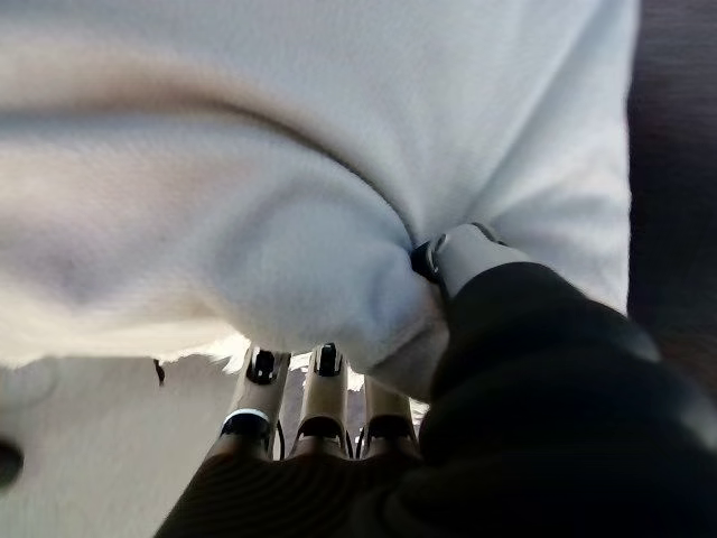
Q1. Need the farther of the surface at [203, 186] and the surface at [523, 45] from the camera.
A1. surface at [523, 45]

Q2. How far is the surface at [493, 77] from the surface at [192, 192], in cm? Leave out the unit.
A2. 9.5

Q3. Check whether the distance from the camera to the surface at [411, 220] exceeds 20 cm. Answer yes or no.
A3. No.

